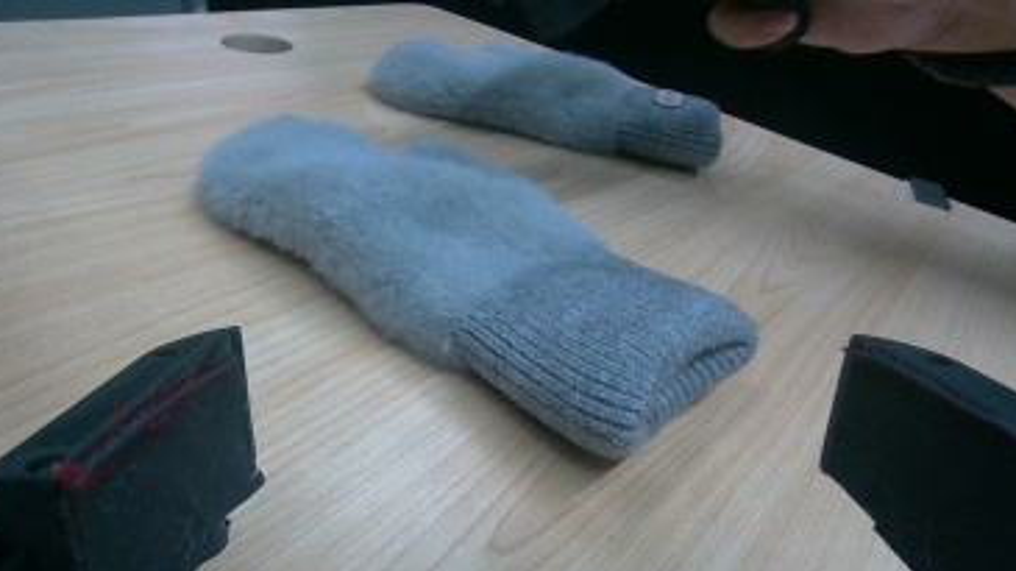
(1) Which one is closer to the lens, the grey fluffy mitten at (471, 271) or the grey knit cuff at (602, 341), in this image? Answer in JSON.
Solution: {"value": "grey knit cuff"}
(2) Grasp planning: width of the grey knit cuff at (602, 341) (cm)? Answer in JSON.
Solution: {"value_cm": 6.2}
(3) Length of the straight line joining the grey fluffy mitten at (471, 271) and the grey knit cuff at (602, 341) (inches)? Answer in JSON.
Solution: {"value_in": 2.2}
